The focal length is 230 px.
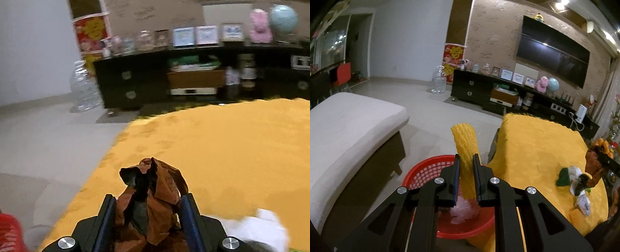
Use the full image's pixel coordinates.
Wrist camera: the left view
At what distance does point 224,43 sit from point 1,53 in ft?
8.387

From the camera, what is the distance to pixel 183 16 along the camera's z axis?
1590 millimetres

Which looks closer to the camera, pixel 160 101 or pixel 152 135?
pixel 152 135

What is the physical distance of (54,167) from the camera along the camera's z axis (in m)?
1.214

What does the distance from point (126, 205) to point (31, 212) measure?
1.036 metres

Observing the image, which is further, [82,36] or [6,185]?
[82,36]

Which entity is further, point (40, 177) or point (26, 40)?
point (26, 40)

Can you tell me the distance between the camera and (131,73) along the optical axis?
1462 mm

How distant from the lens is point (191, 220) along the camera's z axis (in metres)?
0.087

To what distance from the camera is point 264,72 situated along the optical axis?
116.4 cm

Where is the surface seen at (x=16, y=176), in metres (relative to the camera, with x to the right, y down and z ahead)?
(-0.867, 0.300, 1.205)

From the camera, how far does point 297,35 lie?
128.9cm

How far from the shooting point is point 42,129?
178.9cm

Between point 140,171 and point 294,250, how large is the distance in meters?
0.236

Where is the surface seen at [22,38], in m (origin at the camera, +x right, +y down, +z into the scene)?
(-1.459, -1.011, 2.089)

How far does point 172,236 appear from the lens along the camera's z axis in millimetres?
104

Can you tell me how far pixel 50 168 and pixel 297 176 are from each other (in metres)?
1.242

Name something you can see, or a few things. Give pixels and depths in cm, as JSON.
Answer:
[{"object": "yellow tablecloth", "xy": [280, 162], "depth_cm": 36.0}]
